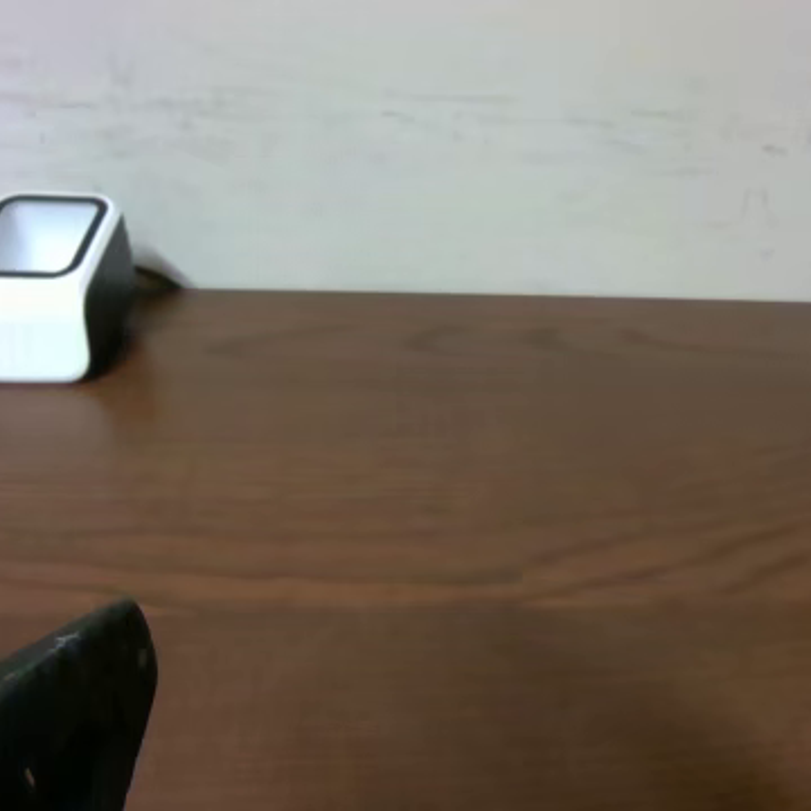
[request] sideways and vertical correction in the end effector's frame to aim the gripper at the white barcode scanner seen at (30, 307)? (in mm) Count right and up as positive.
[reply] -278, -50
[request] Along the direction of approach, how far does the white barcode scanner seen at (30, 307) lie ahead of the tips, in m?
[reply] 0.322
